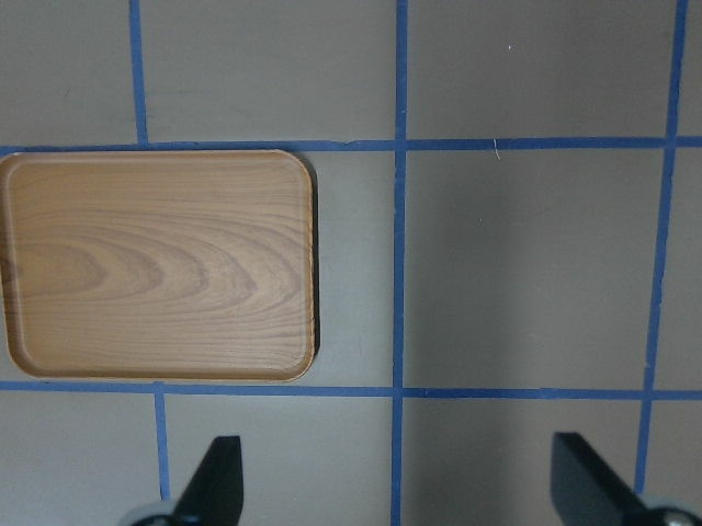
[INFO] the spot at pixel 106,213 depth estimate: 0.489 m
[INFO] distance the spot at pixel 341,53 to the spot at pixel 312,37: 0.030 m
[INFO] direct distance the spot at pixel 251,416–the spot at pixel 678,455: 0.426 m
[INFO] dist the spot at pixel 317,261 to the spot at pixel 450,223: 0.131 m
